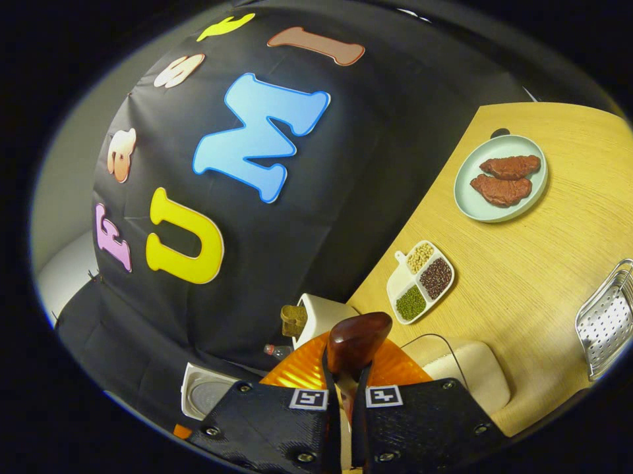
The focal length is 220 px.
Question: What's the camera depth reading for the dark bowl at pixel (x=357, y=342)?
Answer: Approx. 7.0 cm

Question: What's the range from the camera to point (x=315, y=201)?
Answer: Approx. 54.3 cm

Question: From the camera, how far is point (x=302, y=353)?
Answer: Approx. 8.8 cm

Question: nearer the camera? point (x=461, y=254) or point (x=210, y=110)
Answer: Point (x=461, y=254)

